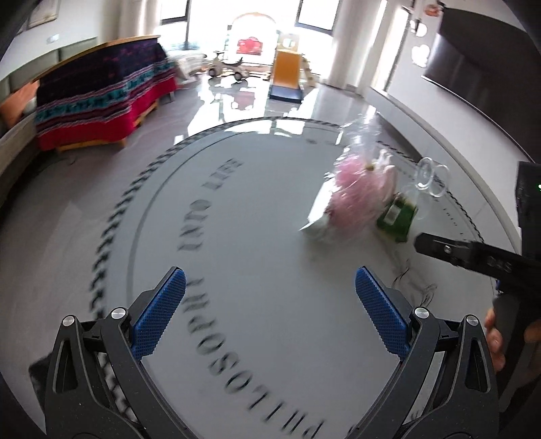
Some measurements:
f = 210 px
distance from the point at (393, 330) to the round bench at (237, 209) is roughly 23.4 cm
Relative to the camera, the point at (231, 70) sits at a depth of 222.1 cm.
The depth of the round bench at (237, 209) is 27.2 cm.
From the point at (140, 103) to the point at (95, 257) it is 137.3 cm.
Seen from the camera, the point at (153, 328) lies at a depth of 6.8 cm.
